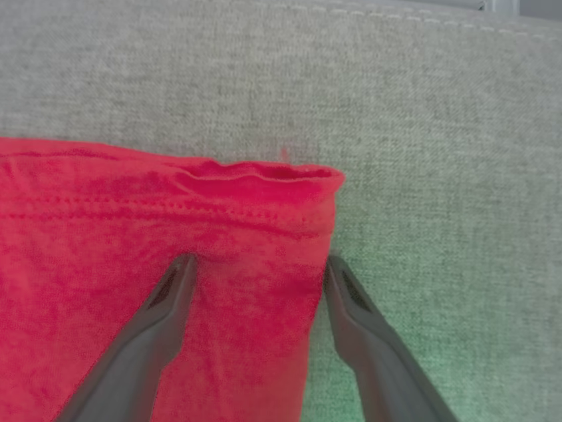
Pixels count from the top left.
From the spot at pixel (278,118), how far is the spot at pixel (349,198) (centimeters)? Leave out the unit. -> 4
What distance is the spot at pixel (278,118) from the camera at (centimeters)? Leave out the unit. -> 13
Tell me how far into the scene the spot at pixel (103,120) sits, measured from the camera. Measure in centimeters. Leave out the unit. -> 12
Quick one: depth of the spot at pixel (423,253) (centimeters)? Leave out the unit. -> 13
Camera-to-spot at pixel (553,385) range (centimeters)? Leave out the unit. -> 13
